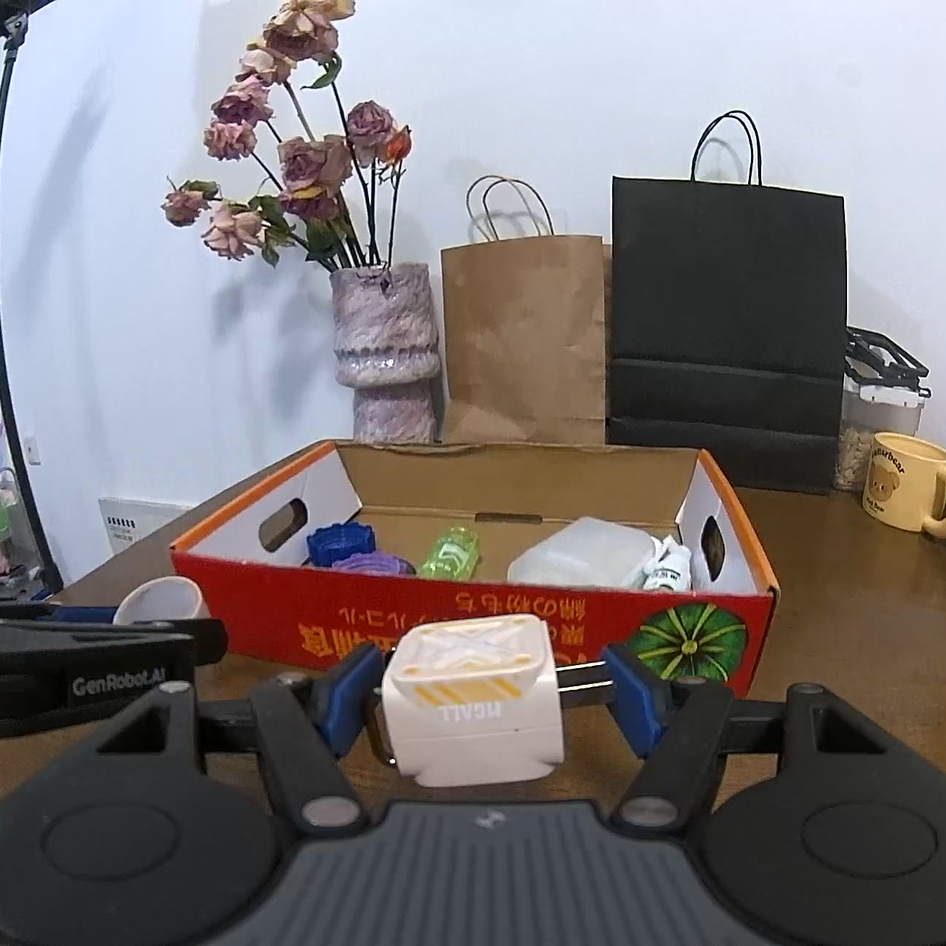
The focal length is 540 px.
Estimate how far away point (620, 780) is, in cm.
21.8
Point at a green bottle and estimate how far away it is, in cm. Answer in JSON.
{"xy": [452, 559], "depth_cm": 35.2}
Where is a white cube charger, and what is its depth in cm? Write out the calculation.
Position in the image: (468, 691)
Opposite edges: (383, 711), (558, 693)
Apparent span = √((558 - 383)² + (711 - 693)²) = 176 px
True span ≈ 3.9 cm
Distance = focal length × true span / apparent span = 540 × 3.9 / 176 = 12.0 cm
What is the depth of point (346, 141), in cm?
45.3
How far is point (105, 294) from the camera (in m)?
0.862
